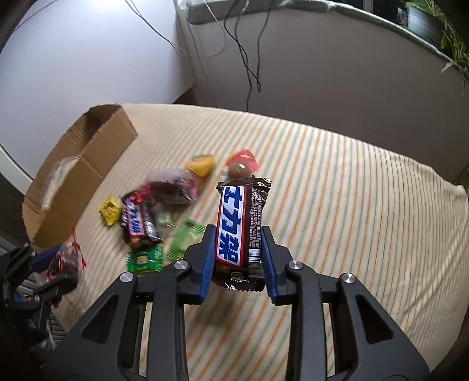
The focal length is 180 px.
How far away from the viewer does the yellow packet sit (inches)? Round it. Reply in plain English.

In this image, the depth of the yellow packet is roughly 7 inches.

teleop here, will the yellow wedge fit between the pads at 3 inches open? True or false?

True

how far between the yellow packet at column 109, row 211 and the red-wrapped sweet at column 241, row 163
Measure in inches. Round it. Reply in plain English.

The estimated distance from the red-wrapped sweet to the yellow packet is 7 inches.

